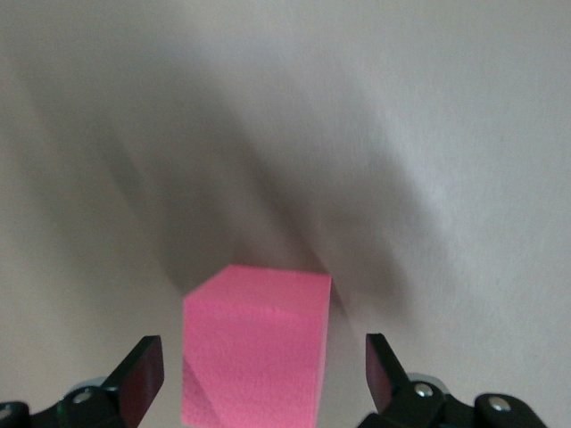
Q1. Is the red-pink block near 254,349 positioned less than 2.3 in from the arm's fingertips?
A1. yes

